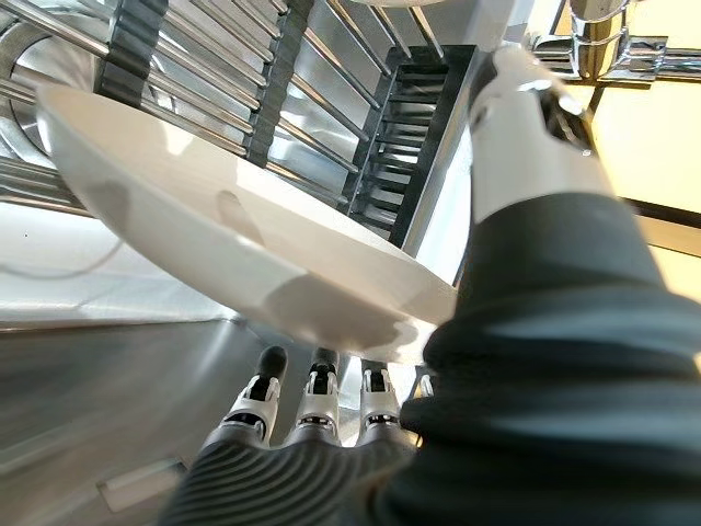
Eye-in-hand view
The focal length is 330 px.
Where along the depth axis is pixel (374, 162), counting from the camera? about 34 cm
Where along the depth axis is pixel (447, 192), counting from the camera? about 32 cm
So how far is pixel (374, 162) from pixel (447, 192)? about 8 cm
